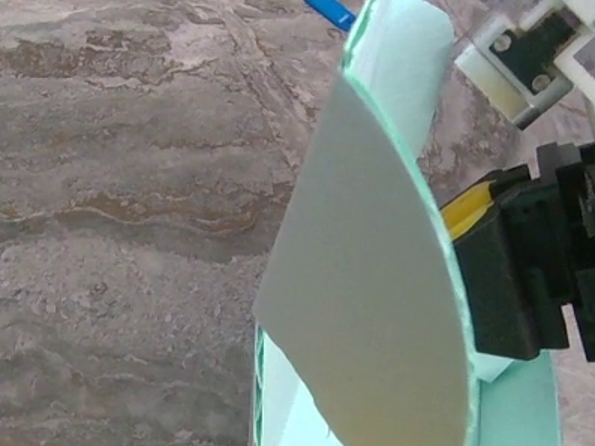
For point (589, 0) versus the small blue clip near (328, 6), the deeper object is the small blue clip near (328, 6).
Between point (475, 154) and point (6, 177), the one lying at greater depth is point (475, 154).
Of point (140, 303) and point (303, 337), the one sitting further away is point (140, 303).
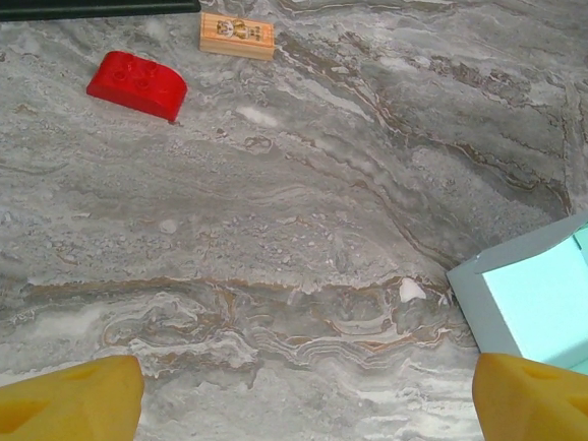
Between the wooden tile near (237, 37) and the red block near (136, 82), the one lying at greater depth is the wooden tile.
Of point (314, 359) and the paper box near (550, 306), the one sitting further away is the paper box near (550, 306).
